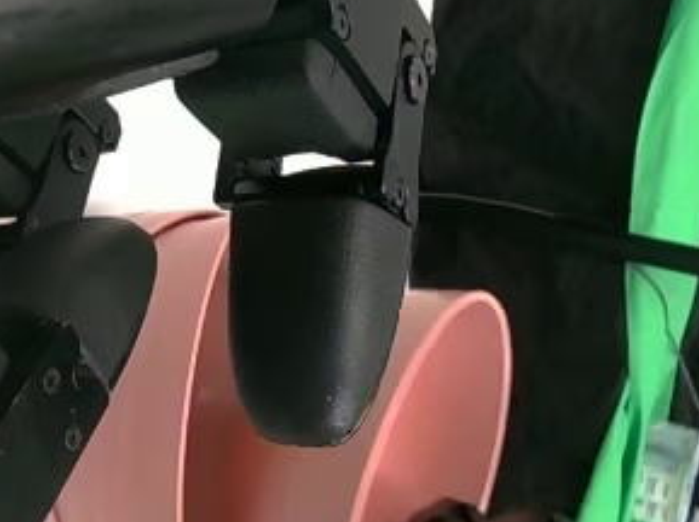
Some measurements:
Estimate, in the real 3D scene, the distance from the surface at (528,443) to the surface at (414,39). Reply in plain English.
distance from the surface at (528,443) to the surface at (414,39) is roughly 83.6 cm
Estimate, in the real 3D scene, the distance from the surface at (107,462) to the surface at (579,409). Reply in plain English.
distance from the surface at (107,462) to the surface at (579,409) is roughly 72.6 cm
Estimate, in the real 3D scene, the distance from the surface at (538,412) to the surface at (240,8). Reply in plain English.
distance from the surface at (538,412) to the surface at (240,8) is roughly 87.1 cm
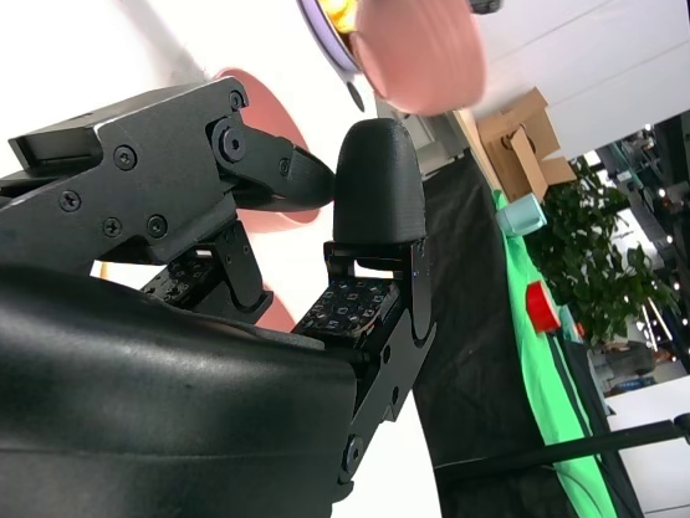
Estimate, in the real 3D scene, the distance from the surface at (576,143) to the surface at (502,504). Reply in plain English.
distance from the surface at (576,143) to the surface at (502,504) is roughly 188.4 cm
Estimate, in the real 3D scene, the distance from the surface at (417,26) to the surface at (331,49). Reply in plain English.
distance from the surface at (417,26) to the surface at (331,49) is roughly 43.7 cm
Estimate, in the real 3D scene, the distance from the surface at (499,99) to the surface at (296,21). Reply in plain English.
distance from the surface at (499,99) to the surface at (296,21) is roughly 159.3 cm
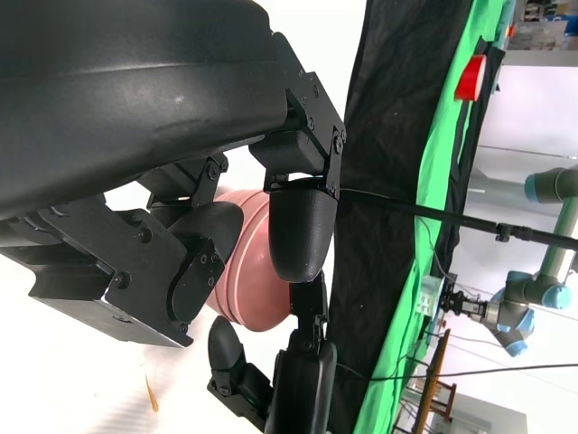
Estimate, in the real 3D scene, the distance from the surface at (427,407) to the surface at (554,98). Reply in plain English.
distance from the surface at (427,407) to the surface at (554,98) is roughly 191.8 cm
Estimate, in the real 3D scene, the distance from the surface at (349,235) to the surface at (88,353). Reply in plain English.
distance from the surface at (349,235) to the surface at (88,353) is roughly 75.1 cm
Estimate, in the real 3D scene, the distance from the surface at (444,22) to the surface at (505,391). Reply in plain English.
distance from the surface at (444,22) to the surface at (505,391) is roughly 209.6 cm
